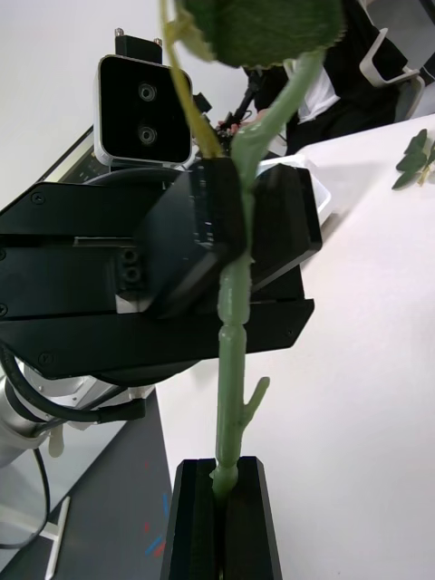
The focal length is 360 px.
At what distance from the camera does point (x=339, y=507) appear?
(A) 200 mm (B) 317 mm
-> B
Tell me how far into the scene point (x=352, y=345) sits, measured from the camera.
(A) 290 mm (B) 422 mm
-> B
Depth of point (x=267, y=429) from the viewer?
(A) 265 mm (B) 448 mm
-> B
